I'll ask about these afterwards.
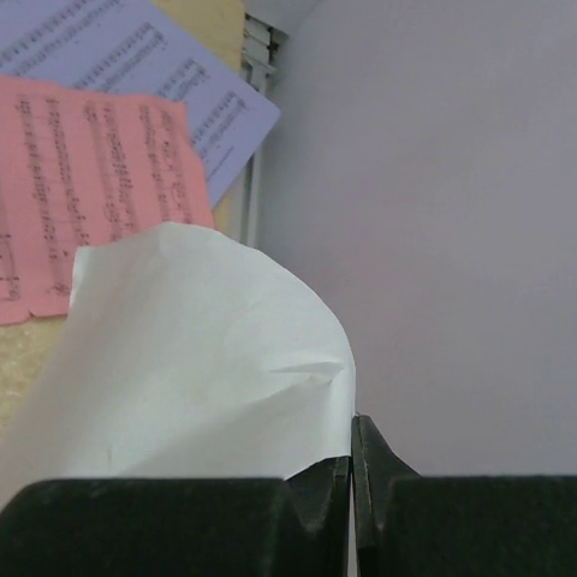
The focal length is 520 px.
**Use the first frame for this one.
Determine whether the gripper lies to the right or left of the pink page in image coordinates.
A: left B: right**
B

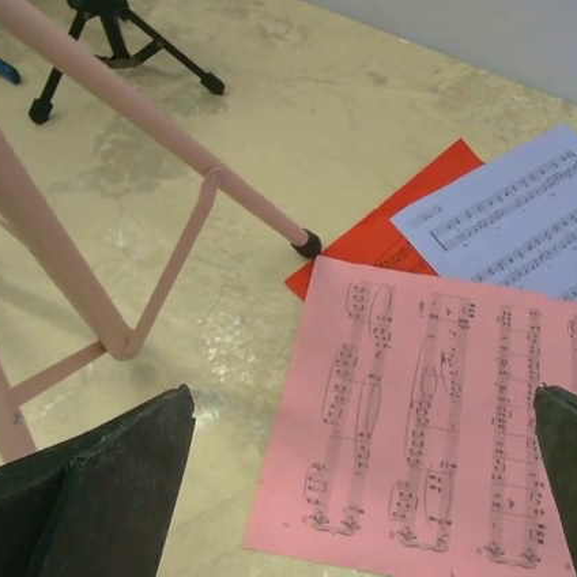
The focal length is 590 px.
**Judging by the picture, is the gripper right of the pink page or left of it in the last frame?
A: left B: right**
A

